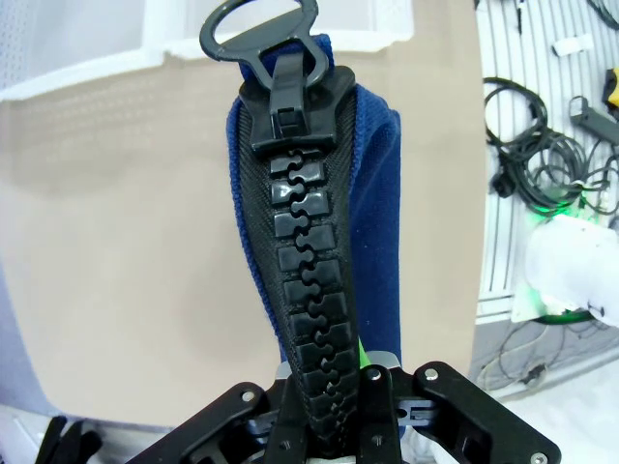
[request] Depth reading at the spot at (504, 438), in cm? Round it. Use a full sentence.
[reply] The distance between the lens and the spot at (504, 438) is 7 cm.
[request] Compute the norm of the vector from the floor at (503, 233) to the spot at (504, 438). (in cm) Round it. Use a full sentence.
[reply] The distance from the floor at (503, 233) to the spot at (504, 438) is 52 cm.
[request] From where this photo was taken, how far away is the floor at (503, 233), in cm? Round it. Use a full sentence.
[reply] The camera's distance to the floor at (503, 233) comes out to 52 cm.
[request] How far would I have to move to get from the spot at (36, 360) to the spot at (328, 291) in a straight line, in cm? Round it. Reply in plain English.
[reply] Straight-line distance, the spot at (36, 360) to the spot at (328, 291): 50 cm.
